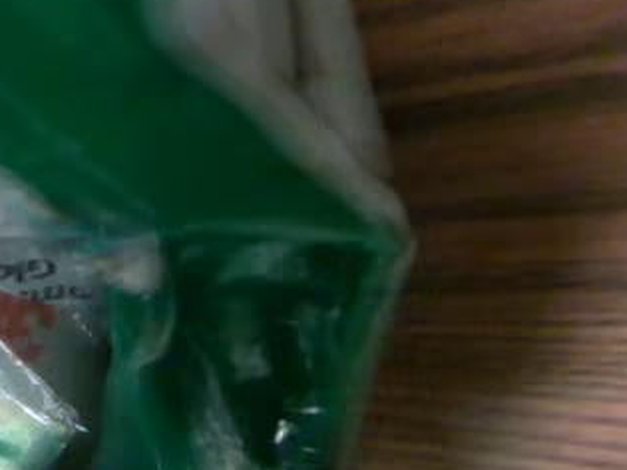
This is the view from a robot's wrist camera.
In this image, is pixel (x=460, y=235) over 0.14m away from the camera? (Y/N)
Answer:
N
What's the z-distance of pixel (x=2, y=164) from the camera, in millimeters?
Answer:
About 74mm.
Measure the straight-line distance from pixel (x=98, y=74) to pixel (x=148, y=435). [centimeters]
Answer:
I get 4.6cm.
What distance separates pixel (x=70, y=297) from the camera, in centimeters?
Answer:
About 8.1cm.
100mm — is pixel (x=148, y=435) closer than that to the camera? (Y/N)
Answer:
Y
